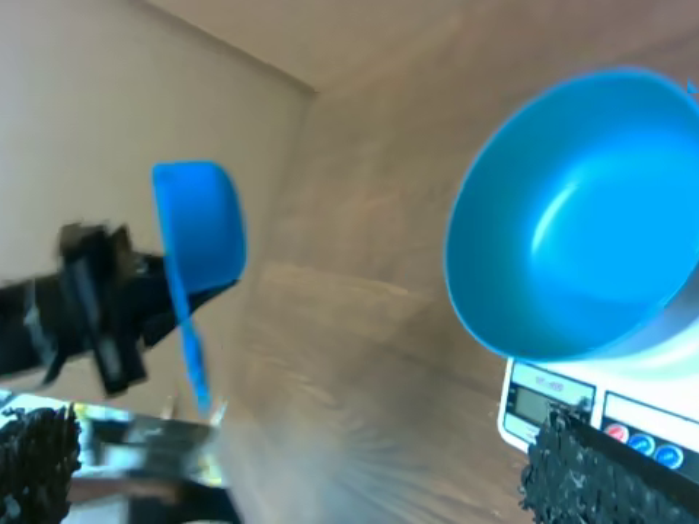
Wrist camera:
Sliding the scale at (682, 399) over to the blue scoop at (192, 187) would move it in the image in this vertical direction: up.
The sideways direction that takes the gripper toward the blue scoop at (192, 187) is left.
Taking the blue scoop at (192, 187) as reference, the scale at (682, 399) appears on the right side in the photo.
